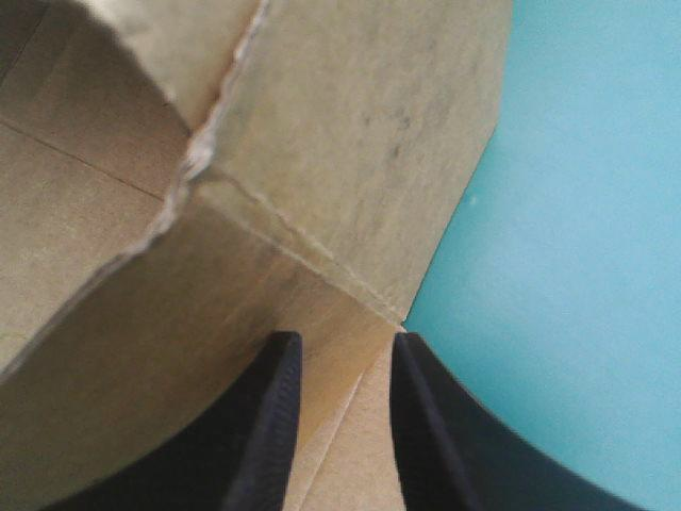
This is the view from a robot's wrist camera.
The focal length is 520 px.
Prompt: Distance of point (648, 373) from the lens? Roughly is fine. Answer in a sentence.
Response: Relative to the camera, point (648, 373) sits at a depth of 8 inches.

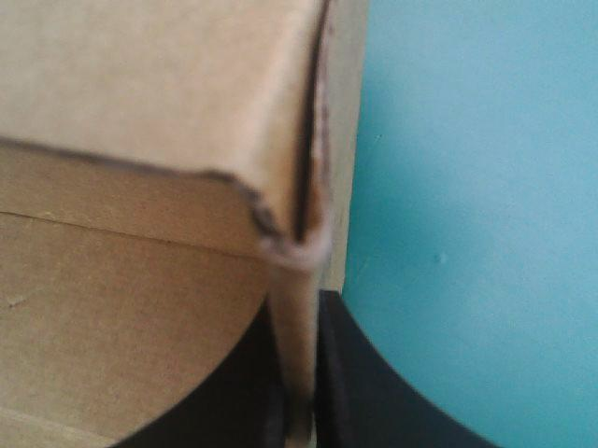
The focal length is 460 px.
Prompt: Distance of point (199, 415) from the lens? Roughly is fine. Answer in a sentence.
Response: Relative to the camera, point (199, 415) sits at a depth of 3 inches.

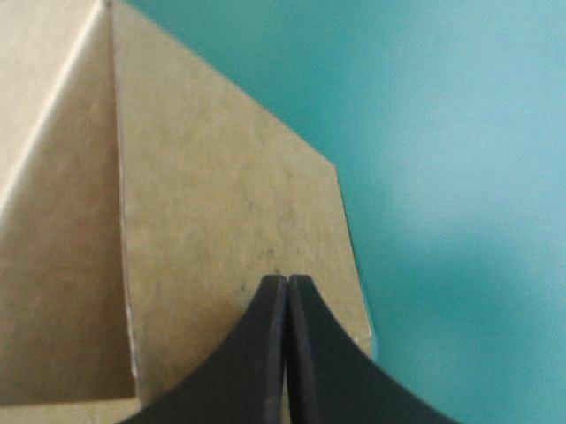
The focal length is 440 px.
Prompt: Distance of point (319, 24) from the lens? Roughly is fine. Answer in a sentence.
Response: Relative to the camera, point (319, 24) sits at a depth of 11 inches.

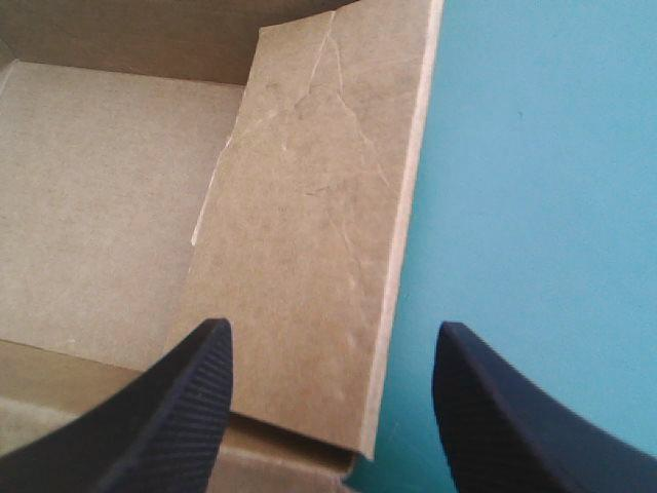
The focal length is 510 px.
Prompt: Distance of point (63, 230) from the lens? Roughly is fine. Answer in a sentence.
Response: Relative to the camera, point (63, 230) sits at a depth of 12 inches.

